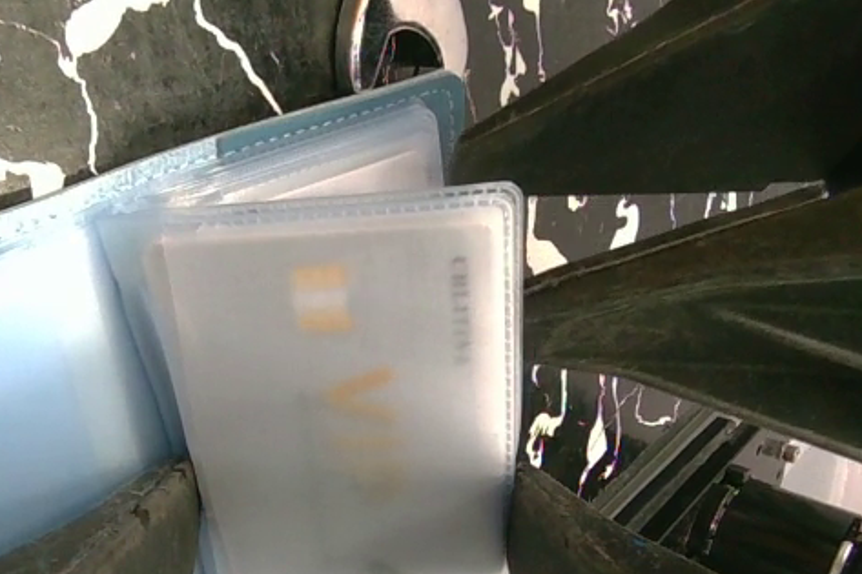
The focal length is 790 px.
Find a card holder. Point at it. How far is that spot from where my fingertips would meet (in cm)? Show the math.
Where the fingertips would meet: at (346, 476), depth ≈ 14.9 cm
Card holder: at (332, 301), depth ≈ 12.2 cm
Ahead = object depth - fingertip depth = 12.2 - 14.9 = -2.7 cm
Right of the fingertips ≈ -0.2 cm
Down from the fingertips ≈ -3.0 cm
Straight-line distance = √(ahead² + right² + down²) = √((-2.7)² + (-0.2)² + (-3.0)²) = 4.0 cm
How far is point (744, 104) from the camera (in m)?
0.133
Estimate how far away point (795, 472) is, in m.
0.448
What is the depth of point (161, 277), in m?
0.122
